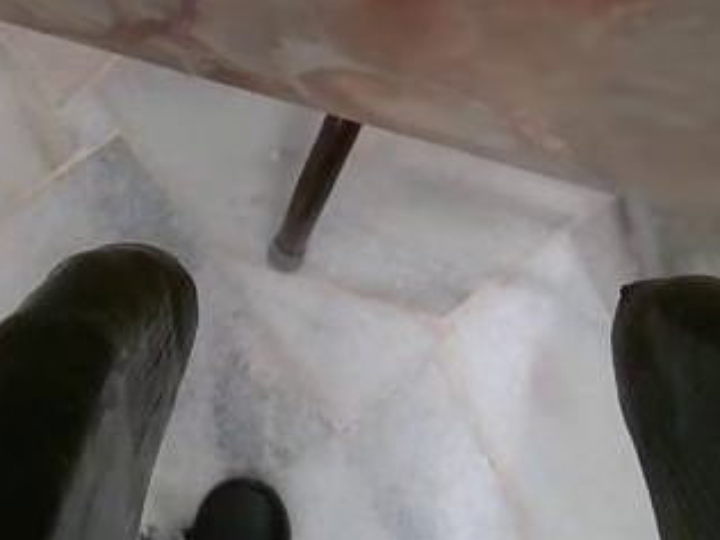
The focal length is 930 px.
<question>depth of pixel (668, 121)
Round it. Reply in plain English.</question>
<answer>Approximately 31 cm.</answer>
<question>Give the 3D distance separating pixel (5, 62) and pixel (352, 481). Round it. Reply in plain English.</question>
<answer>Somewhere around 38 cm.</answer>
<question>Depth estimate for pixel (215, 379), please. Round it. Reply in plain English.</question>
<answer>Around 63 cm.</answer>
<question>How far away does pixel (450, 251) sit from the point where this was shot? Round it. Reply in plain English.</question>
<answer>Roughly 64 cm from the viewpoint.</answer>
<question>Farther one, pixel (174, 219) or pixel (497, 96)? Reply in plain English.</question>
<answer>Pixel (174, 219) is further away.</answer>
